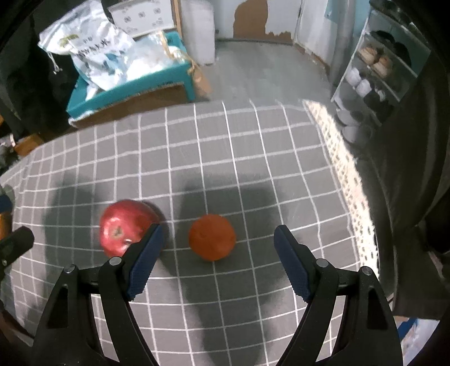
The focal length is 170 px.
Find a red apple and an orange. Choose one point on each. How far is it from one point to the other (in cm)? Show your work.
Red apple: at (125, 220), depth ≈ 13.6 cm
Orange: at (211, 234), depth ≈ 14.6 cm
Difference in the image plane ≈ 7.7 cm
Depth difference = 14.6 − 13.6 = 1.0 cm
Total distance = √(difference in the image plane² + depth difference²) = √(7.7² + 1.0²) = 7.8 cm
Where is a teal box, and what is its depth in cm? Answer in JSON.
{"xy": [177, 74], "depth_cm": 34.6}
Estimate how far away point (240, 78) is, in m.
0.85
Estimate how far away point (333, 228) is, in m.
0.16
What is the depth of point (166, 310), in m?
0.15
